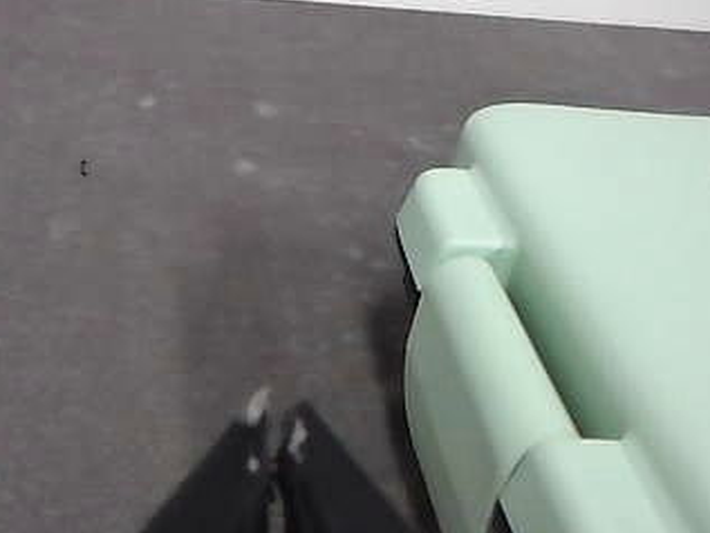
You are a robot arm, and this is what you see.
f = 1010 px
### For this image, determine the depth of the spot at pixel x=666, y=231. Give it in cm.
29.3 cm from the camera.

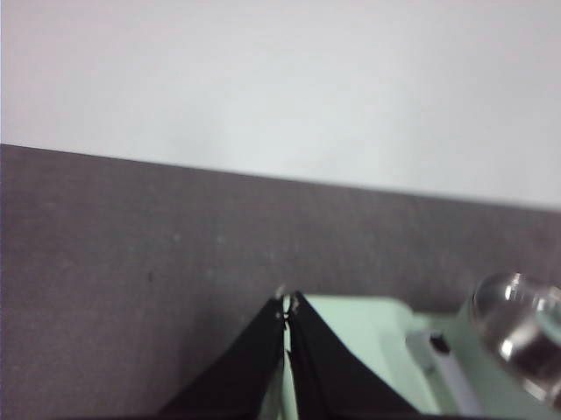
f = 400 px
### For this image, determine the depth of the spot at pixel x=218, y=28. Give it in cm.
59.8 cm from the camera.

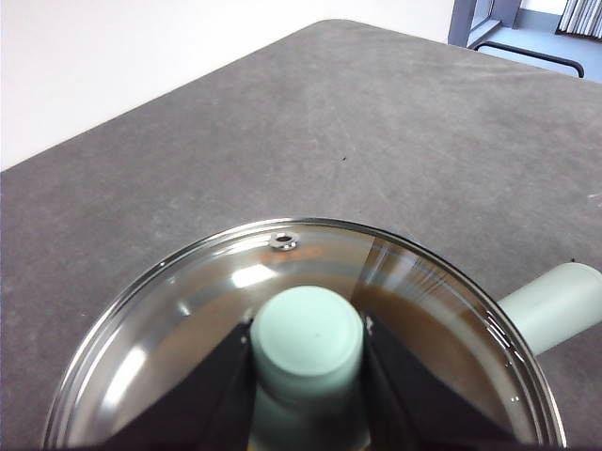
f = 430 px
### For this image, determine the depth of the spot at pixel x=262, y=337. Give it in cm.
10.9 cm from the camera.

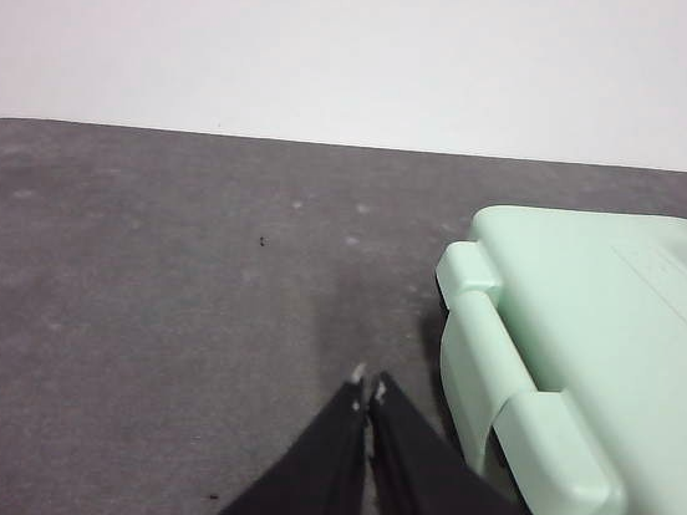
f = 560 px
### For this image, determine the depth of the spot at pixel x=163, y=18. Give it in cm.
63.6 cm from the camera.

